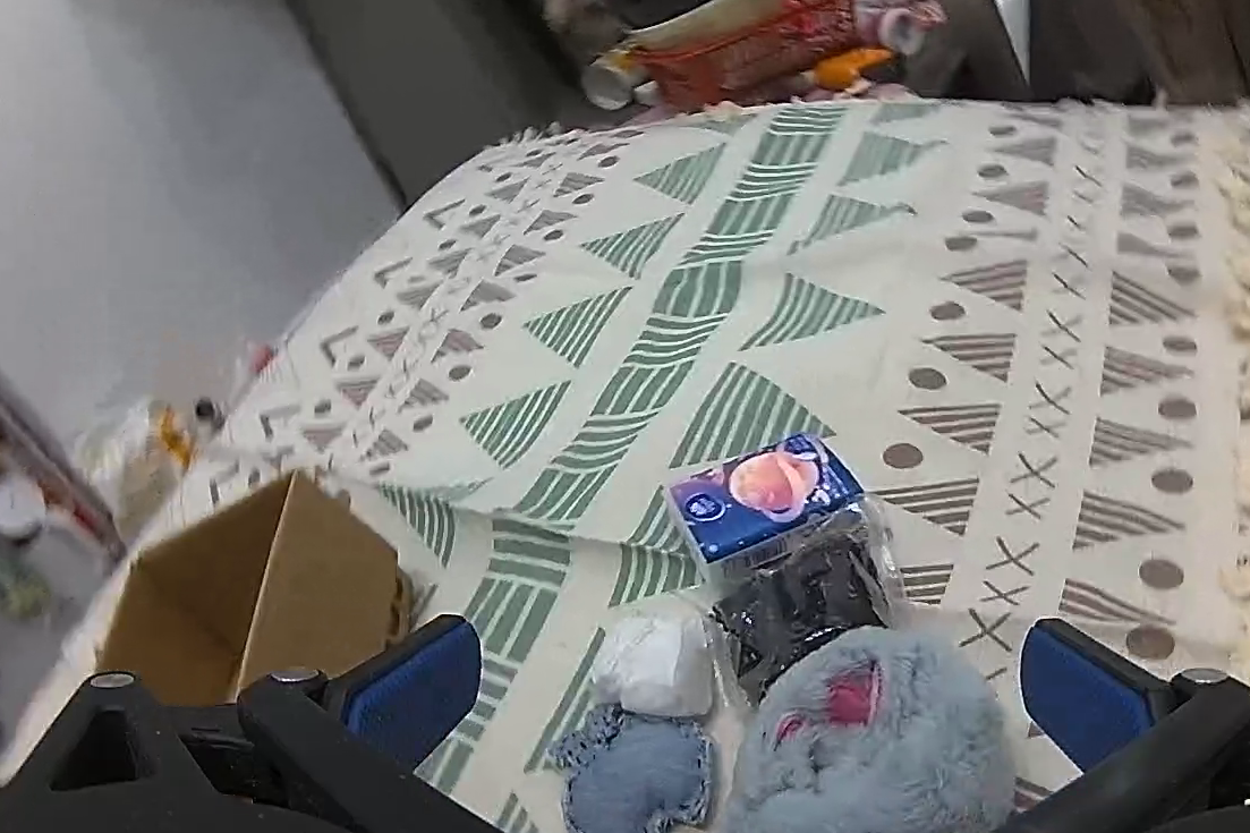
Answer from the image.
Suppose the image is mirrored across its vertical midline. Is the cardboard box located at <279, 579> then right or left of centre?
right
Reading the photo as a north-up map, which of the fluffy grey-blue plush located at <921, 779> or the blue tissue pack would you reach first when walking in from its northern edge?
the blue tissue pack
Suppose the fluffy grey-blue plush and the blue tissue pack were shifted, keeping their distances from the camera, so it looked straight through both. Which would be at the back, the blue tissue pack or the fluffy grey-blue plush?
the blue tissue pack
